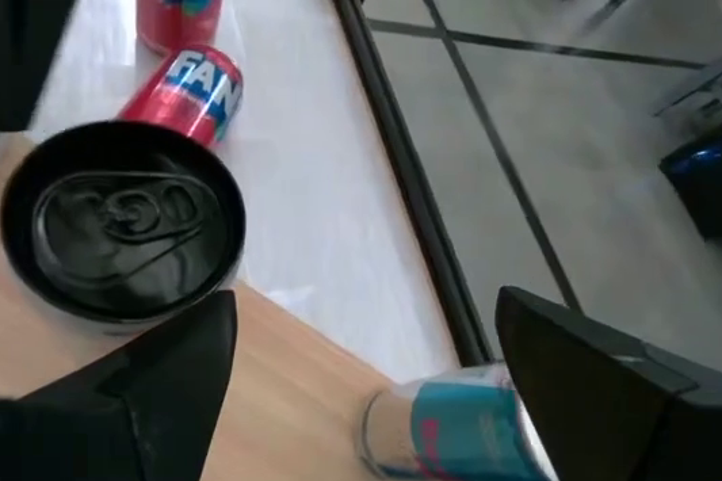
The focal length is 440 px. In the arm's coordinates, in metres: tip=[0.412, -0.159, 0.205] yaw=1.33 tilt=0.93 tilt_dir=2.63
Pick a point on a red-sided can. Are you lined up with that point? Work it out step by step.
Red-sided can: pixel (187, 99)
Where the gripper would land if lowered vertically: (243, 413)
Offset right in the image ≈ -0.063 m
Offset up in the image ≈ 0.188 m
Image right, in the arm's axes = (cos(yaw), sin(yaw)) = (cos(1.33), sin(1.33)) = (0.238, 0.971)
Image up, in the arm's axes = (-sin(yaw), cos(yaw)) = (-0.971, 0.238)
Move = offset right · image right + offset up · image up = -0.063 · (0.238, 0.971) + 0.188 · (-0.971, 0.238) = (-0.198, -0.016) m
Target = tip + move = (0.412, -0.159) + (-0.198, -0.016) = (0.214, -0.175) m
Distance to move = √((-0.198)² + (-0.016)²) = 0.199 m
Lined up (within 0.02 m)? 0.199 ≥ 0.02, so no
